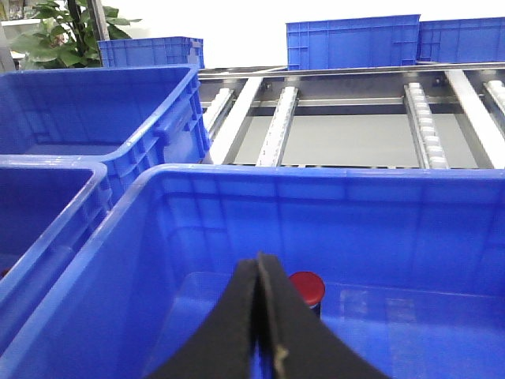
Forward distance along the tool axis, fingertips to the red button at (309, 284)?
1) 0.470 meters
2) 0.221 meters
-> 2) 0.221 meters
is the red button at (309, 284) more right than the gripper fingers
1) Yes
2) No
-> 1) Yes
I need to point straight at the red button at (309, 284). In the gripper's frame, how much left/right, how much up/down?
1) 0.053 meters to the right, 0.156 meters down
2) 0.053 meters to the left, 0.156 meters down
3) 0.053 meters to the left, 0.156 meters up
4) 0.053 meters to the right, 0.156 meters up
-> 1) 0.053 meters to the right, 0.156 meters down
